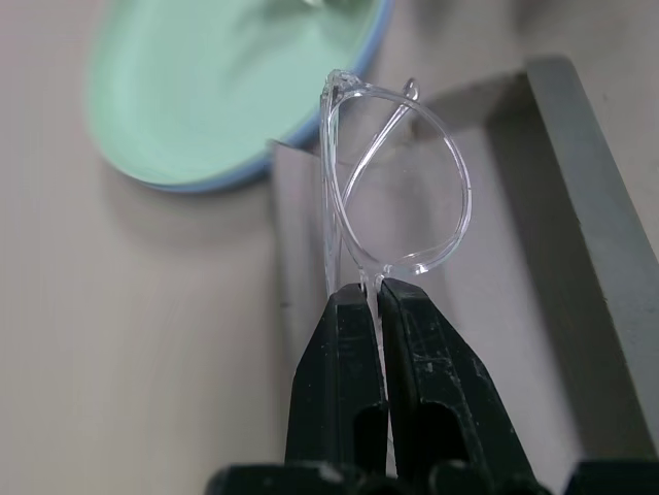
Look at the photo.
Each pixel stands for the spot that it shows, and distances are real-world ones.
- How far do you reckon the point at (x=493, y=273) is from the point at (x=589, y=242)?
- Best guess: 3.6 centimetres.
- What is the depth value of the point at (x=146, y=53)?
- Depth: 26.8 centimetres.
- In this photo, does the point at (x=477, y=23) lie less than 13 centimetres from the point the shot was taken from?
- No.
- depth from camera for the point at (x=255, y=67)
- Close to 23.1 centimetres.
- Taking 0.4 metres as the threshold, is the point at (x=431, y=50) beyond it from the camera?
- No.
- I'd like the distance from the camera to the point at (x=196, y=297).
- Looks like 20.4 centimetres.
